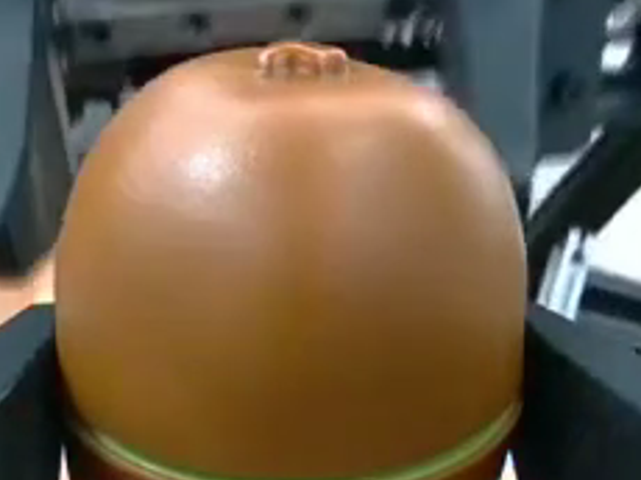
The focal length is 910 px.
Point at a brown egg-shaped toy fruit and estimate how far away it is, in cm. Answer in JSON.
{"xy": [296, 255], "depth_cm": 8.3}
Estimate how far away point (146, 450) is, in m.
0.088
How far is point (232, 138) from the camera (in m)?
0.088
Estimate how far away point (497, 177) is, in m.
0.096
